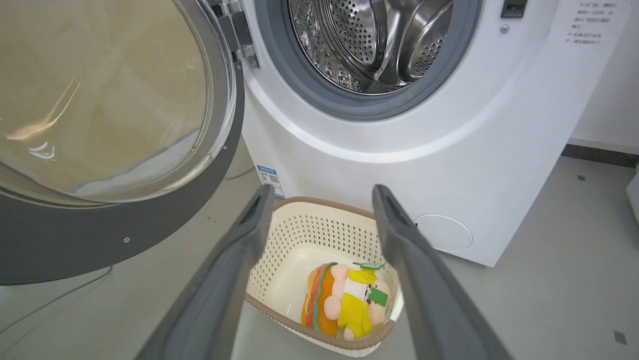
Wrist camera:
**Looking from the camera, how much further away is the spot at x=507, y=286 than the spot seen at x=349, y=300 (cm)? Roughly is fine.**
7

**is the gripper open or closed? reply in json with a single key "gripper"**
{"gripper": "open"}

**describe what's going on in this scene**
a white front-loading washer stands on a grey floor with its round door swung open, showing the metal drum inside. below it is a cream basket with a brown rim, holding some colourful soft-looking things in orange, yellow, pink and green. two grey gripper fingers reach in from the bottom, on either side of the basket.

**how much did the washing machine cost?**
can't tell from the photo

